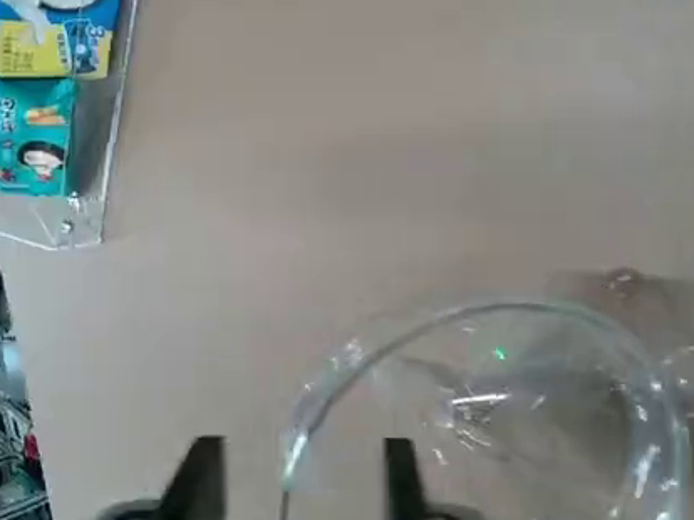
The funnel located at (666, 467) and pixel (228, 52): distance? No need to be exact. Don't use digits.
twenty-five centimetres
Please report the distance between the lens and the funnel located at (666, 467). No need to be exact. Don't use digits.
nineteen centimetres
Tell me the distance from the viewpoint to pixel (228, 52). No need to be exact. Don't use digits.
thirty-one centimetres
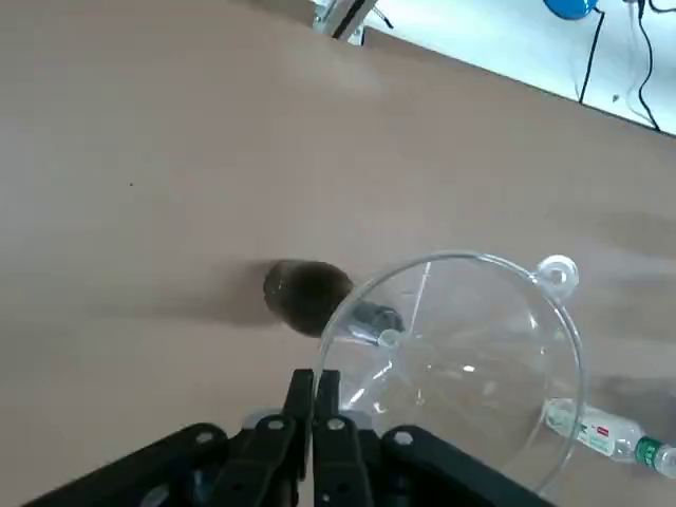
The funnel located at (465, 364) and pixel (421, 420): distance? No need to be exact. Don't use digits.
four centimetres
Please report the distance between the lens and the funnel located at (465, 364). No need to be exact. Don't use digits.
twenty-one centimetres
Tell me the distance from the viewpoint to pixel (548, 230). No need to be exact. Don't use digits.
seventy-three centimetres
